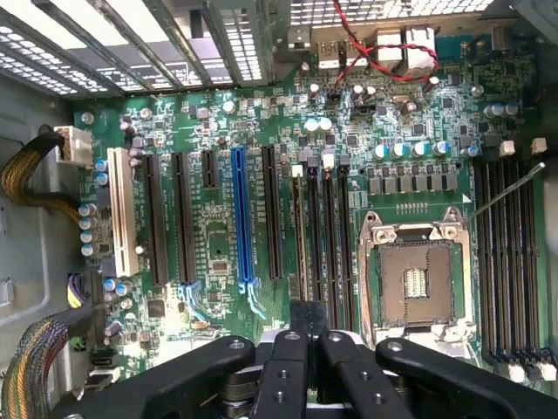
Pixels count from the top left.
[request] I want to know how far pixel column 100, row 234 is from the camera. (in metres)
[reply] Around 0.238 m
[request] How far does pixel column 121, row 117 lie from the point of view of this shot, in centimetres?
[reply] Around 23.7 cm
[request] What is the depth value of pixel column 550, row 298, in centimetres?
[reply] Around 23.2 cm
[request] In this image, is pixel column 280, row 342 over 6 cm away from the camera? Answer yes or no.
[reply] Yes
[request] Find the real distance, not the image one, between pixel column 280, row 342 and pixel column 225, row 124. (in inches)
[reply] Around 6.6 in
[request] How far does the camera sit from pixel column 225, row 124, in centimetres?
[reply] Around 23.7 cm
